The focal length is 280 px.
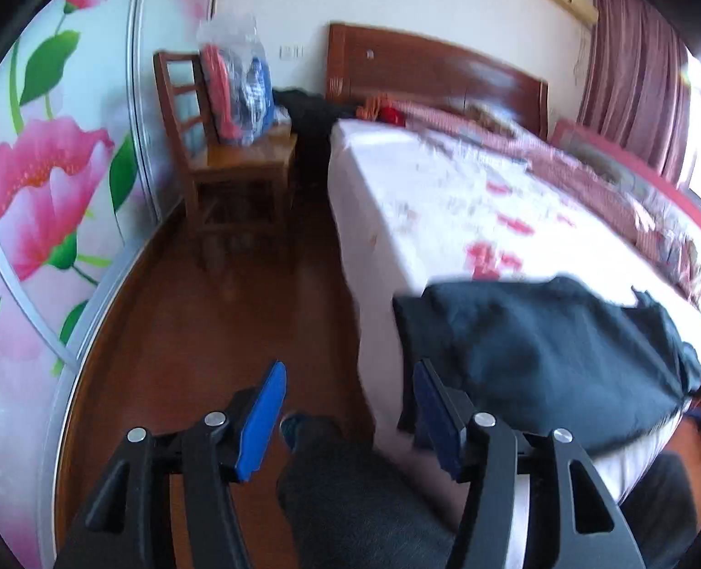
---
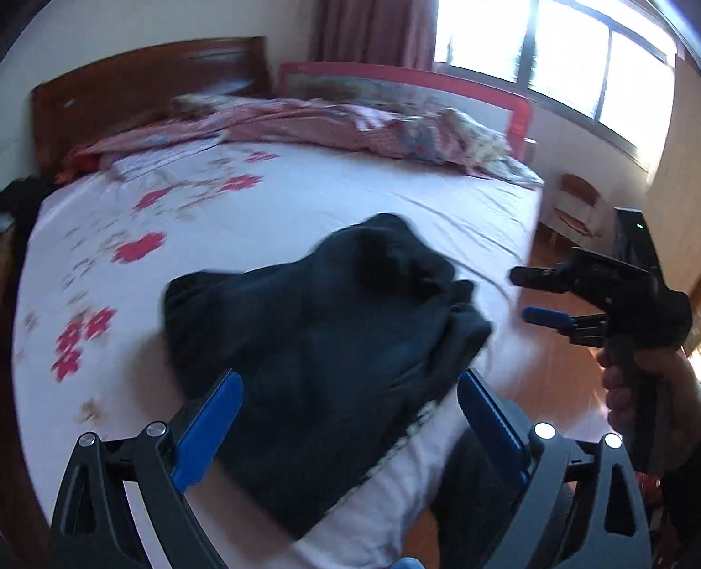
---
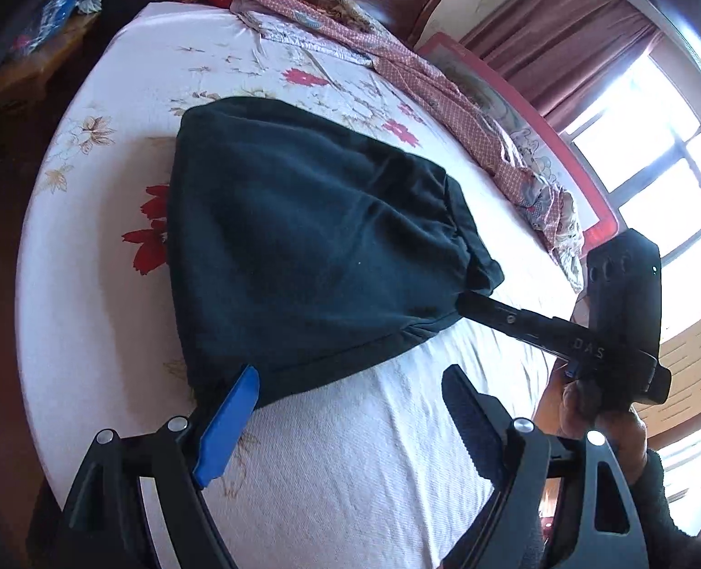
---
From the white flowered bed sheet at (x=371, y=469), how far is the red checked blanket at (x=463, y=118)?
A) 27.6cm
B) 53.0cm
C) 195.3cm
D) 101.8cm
D
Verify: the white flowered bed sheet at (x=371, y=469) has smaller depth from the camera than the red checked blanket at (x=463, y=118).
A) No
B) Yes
B
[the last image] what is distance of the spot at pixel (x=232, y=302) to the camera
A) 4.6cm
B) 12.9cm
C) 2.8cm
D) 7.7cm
B
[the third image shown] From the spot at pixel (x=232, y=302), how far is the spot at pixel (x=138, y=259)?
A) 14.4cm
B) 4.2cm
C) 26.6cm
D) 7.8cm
D
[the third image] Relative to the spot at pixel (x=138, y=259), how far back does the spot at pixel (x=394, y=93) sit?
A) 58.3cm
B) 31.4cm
A
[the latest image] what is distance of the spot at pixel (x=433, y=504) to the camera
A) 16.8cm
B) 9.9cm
A
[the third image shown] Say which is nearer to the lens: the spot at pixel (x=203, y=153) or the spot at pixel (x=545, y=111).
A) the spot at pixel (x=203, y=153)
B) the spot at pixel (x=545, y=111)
A
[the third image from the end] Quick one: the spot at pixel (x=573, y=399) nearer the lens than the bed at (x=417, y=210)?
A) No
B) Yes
B
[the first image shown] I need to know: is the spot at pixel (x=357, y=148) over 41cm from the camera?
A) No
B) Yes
B
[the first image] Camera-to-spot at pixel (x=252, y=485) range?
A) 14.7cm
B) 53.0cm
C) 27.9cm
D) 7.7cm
B
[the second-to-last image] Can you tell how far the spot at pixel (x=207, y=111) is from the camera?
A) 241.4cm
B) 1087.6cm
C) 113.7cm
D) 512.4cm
C
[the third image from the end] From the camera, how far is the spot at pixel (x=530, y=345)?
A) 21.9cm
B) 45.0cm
A
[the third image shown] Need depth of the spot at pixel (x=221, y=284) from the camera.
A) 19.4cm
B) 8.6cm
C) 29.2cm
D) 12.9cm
D
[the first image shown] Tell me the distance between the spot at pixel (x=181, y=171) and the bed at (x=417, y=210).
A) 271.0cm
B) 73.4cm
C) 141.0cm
B
